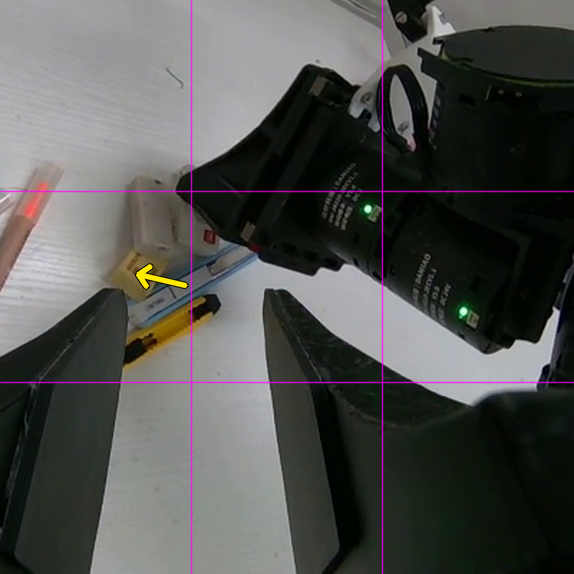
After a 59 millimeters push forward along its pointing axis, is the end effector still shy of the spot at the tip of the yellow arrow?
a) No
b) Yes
b)
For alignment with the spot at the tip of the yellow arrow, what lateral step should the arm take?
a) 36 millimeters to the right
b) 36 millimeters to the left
b)
